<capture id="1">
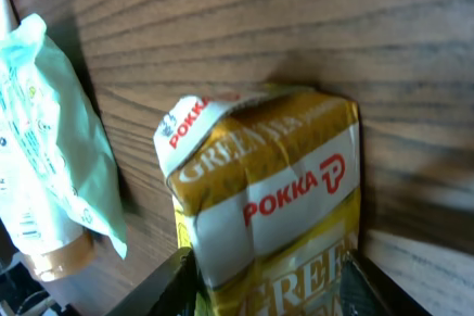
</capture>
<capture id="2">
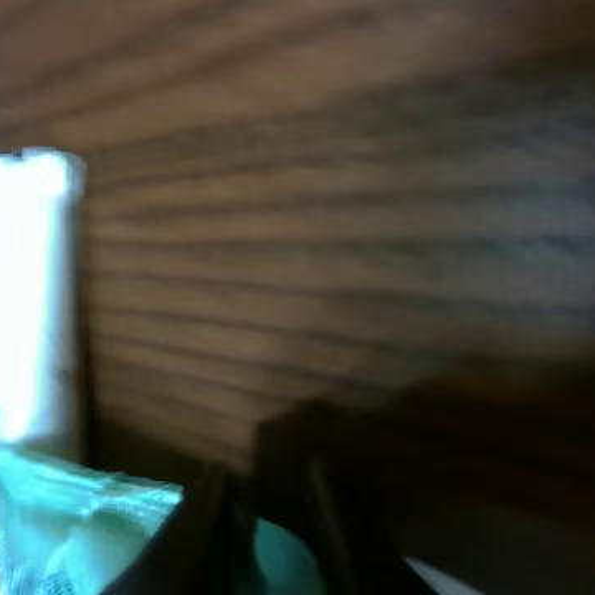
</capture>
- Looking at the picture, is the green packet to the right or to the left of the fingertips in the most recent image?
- Left.
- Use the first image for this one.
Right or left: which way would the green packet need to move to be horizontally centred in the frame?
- Right.
